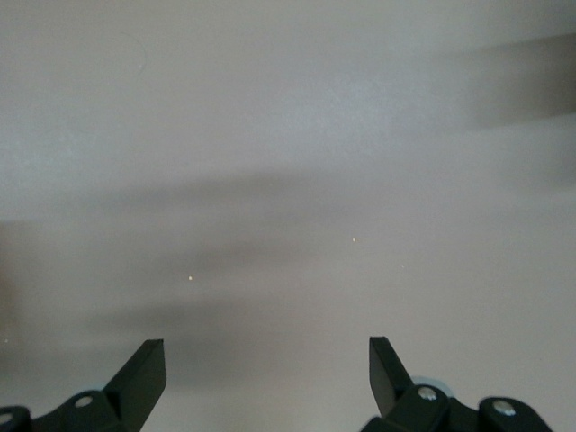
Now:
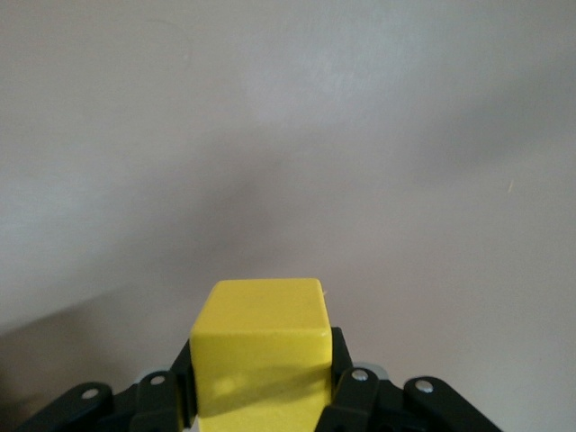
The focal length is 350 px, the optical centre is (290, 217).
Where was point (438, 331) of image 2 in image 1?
[277, 333]
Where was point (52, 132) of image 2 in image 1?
[26, 83]
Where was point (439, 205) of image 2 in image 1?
[300, 232]
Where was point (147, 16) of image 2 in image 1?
[124, 26]
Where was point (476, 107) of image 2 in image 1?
[342, 168]
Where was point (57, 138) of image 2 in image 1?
[28, 88]
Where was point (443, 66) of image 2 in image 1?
[325, 131]
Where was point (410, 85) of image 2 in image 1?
[298, 137]
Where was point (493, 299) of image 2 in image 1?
[325, 320]
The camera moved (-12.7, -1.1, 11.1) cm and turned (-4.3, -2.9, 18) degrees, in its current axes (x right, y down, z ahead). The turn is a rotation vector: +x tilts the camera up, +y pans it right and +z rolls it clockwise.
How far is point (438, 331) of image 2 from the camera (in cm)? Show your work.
Same point in image 1: (277, 333)
Lens distortion: small
Corrected for the turn = (277, 333) rotated by (4.3, 2.9, -18) degrees = (326, 301)
Parallax in x = 326 − 438 = -112 px
Pixels from centre = 326 − 290 = 36 px
Depth = (focal length × move right − pixels from centre × move ahead) / parallax = (350 × (-12.7) − 36 × 11.1) / (-112) = (-4445 − 399.6) / (-112) = -4844.6 / (-112) = 43.3 cm
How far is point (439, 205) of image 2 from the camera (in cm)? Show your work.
Same point in image 1: (300, 232)
Lens distortion: small
Corrected for the turn = (300, 232) rotated by (4.3, 2.9, -18) degrees = (318, 200)
Parallax in x = 318 − 439 = -121 px
Pixels from centre = 318 − 290 = 28 px
Depth = (focal length × move right − pixels from centre × move ahead) / parallax = (350 × (-12.7) − 28 × 11.1) / (-121) = (-4445 − 310.8) / (-121) = -4755.8 / (-121) = 39.3 cm
